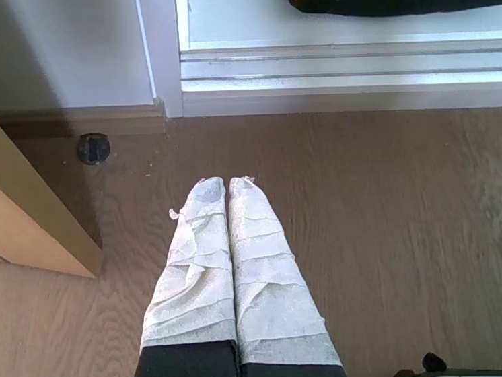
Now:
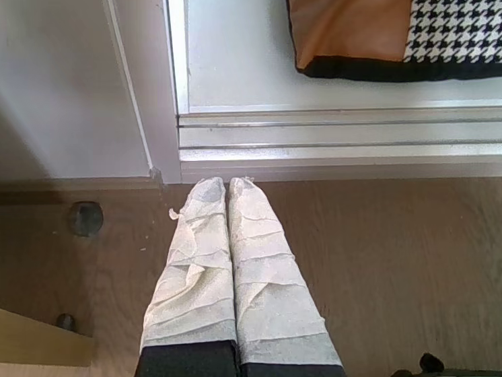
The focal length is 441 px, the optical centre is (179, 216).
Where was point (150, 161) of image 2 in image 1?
[154, 90]
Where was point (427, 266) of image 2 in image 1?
[414, 188]
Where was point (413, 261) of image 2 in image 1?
[401, 183]
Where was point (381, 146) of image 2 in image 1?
[369, 75]
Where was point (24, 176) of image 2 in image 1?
[36, 104]
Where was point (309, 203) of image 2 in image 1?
[303, 133]
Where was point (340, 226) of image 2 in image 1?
[332, 153]
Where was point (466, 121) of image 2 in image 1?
[449, 52]
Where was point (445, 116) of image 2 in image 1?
[429, 48]
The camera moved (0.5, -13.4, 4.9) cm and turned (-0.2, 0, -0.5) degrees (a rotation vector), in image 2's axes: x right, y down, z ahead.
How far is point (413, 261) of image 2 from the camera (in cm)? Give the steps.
In image 1: (401, 183)
Lens distortion: small
Corrected for the turn = (401, 183) rotated by (0.2, 0, 0.5) degrees = (401, 183)
Shift in y = 183 − 261 = -78 px
Pixels from centre = 183 − 216 = -33 px
Depth = (focal length × move down − pixels from centre × move ahead) / shift = (441 × (-13.4) − (-33) × 4.9) / (-78) = (-5909.4 − (-161.7)) / (-78) = -5747.7 / (-78) = 73.7 cm
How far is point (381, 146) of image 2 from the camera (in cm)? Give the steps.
In image 1: (369, 75)
Lens distortion: small
Corrected for the turn = (369, 75) rotated by (0.2, 0, 0.5) degrees = (370, 75)
Shift in y = 75 − 146 = -71 px
Pixels from centre = 75 − 216 = -141 px
Depth = (focal length × move down − pixels from centre × move ahead) / shift = (441 × (-13.4) − (-141) × 4.9) / (-71) = (-5909.4 − (-690.9)) / (-71) = -5218.5 / (-71) = 73.5 cm
